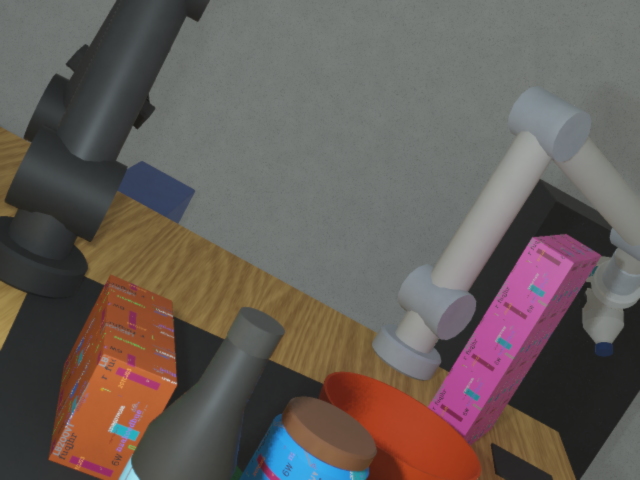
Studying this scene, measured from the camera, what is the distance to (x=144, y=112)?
4.593 feet

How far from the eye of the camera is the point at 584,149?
140.0 centimetres

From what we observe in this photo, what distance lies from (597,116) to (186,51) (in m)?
1.74

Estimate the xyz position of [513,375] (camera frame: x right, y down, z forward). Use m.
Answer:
(0.238, 0.167, 1.263)

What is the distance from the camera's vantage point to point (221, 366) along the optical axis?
60.2cm

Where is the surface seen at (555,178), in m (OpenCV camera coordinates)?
(0.932, -0.243, 4.061)

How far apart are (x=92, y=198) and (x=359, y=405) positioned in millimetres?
357

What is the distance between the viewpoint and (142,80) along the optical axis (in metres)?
1.06

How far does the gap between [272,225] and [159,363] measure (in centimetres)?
359.0

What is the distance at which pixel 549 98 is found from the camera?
1363 mm

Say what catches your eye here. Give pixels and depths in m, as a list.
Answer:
- jar (312, 445): 0.748 m

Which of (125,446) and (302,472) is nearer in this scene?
(302,472)

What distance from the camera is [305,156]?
14.169 feet

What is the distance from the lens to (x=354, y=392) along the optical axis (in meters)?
1.10

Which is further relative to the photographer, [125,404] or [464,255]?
[464,255]

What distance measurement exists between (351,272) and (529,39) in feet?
3.90

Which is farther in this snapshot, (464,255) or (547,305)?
(464,255)

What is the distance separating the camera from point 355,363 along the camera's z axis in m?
1.36
